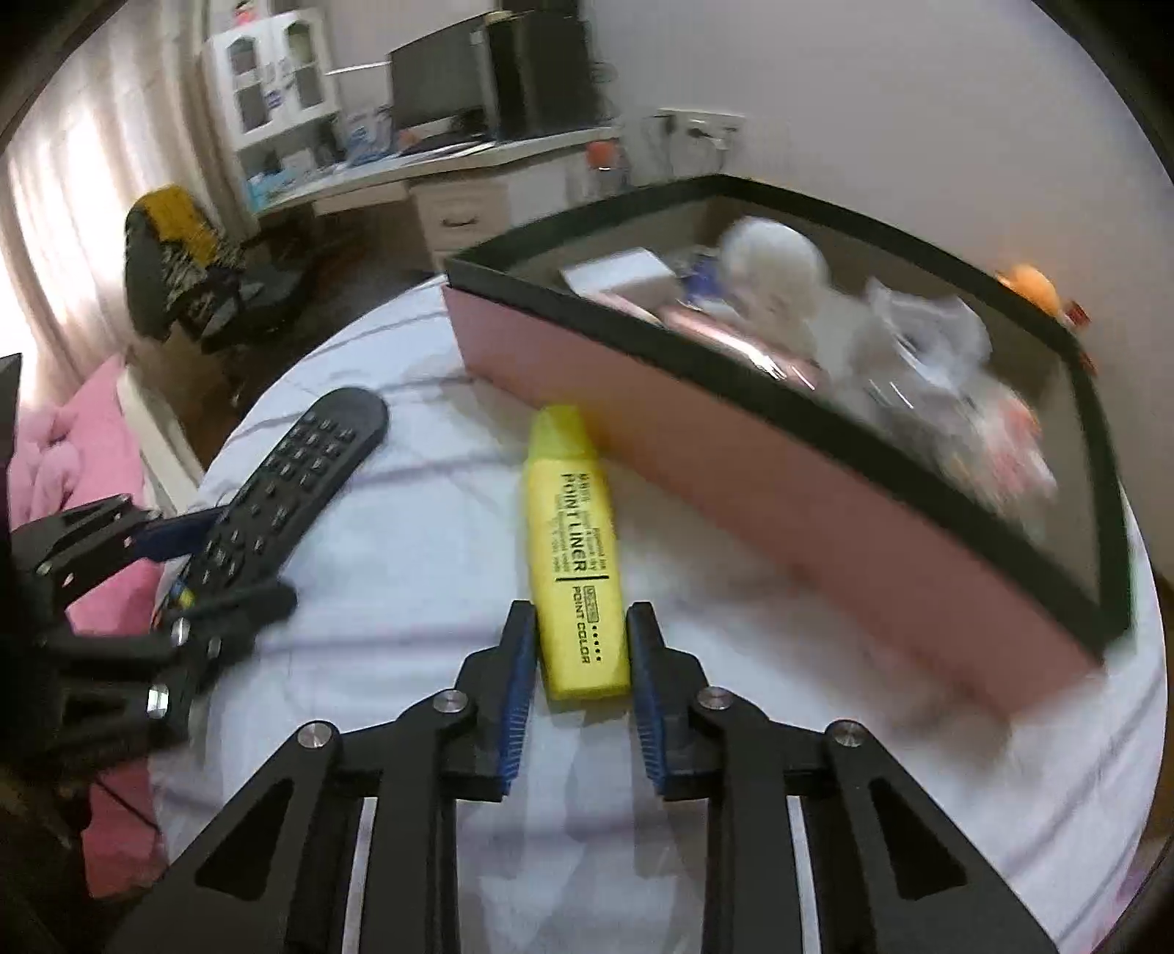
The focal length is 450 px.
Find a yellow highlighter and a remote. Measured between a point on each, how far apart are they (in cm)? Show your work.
Yellow highlighter: pixel (572, 534), depth ≈ 11.9 cm
Remote: pixel (332, 439), depth ≈ 16.8 cm
Offset across the image ≈ 10.7 cm
Depth offset = 16.8 − 11.9 = 4.9 cm
Distance = √(offset across the image² + depth offset²) = √(10.7² + 4.9²) = 11.8 cm
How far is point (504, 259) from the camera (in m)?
0.187
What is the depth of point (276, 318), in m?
1.320
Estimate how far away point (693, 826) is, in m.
0.085
